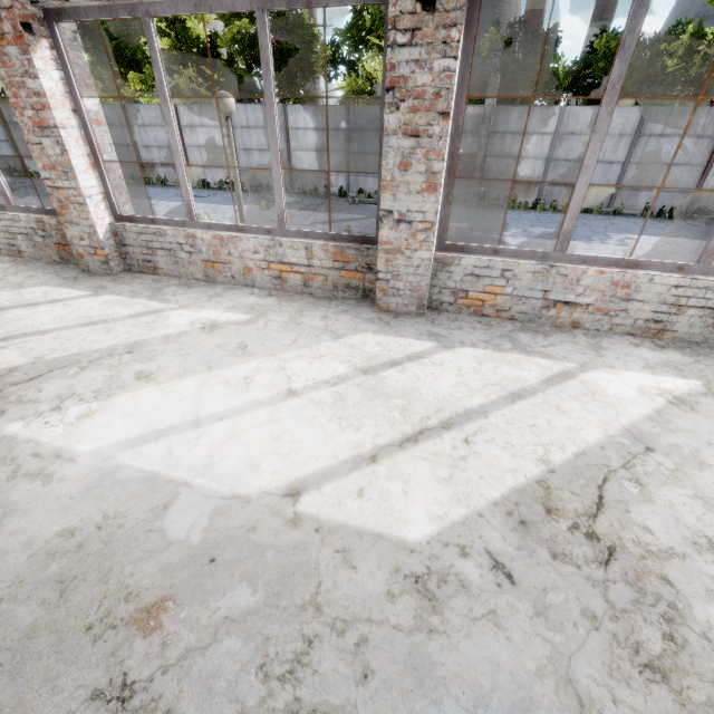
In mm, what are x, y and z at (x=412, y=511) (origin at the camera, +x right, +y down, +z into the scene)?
(328, 919, 2123)

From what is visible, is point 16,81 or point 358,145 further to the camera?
point 358,145

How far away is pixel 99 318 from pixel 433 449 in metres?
3.99

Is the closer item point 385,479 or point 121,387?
point 385,479

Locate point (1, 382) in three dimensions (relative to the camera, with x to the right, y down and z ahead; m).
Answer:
(-3.09, 0.22, 3.11)

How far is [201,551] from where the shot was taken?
1.91 m

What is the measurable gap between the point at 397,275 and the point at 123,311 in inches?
129

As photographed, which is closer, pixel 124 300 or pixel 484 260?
pixel 484 260

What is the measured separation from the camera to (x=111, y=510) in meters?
2.10

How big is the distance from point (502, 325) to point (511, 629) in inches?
122

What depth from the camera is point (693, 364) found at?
3477 millimetres

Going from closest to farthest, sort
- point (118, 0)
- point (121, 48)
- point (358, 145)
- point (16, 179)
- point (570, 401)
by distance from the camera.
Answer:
point (570, 401) < point (118, 0) < point (358, 145) < point (121, 48) < point (16, 179)

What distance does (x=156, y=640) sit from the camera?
158cm

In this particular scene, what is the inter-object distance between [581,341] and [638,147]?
52.4 feet

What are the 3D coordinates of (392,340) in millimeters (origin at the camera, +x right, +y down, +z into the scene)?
(372, -171, 3775)

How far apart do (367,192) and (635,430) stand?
57.4ft

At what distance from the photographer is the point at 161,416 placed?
9.09 ft

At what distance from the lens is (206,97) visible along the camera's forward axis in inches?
806

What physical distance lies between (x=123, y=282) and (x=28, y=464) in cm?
335

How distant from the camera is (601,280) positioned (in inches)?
146

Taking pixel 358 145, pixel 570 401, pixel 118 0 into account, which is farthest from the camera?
pixel 358 145

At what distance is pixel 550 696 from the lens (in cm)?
144

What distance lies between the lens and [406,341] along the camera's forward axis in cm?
376
